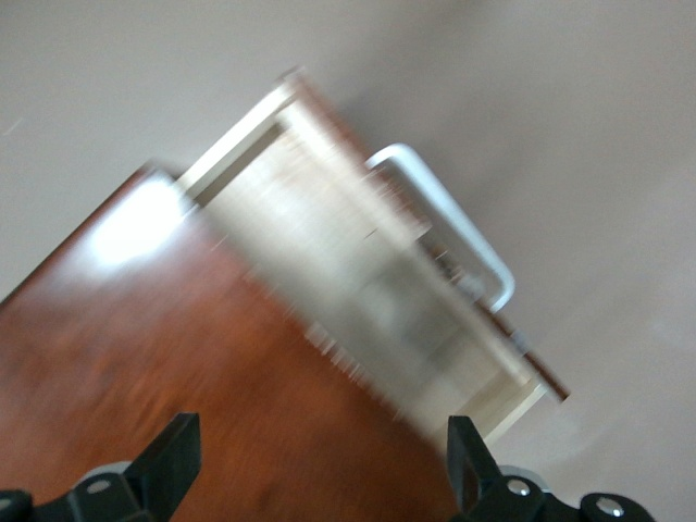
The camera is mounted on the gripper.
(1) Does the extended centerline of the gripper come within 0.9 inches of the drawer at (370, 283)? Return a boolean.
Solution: false
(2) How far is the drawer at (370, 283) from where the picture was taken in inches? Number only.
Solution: 14.2
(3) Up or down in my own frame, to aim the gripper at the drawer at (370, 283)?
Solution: up
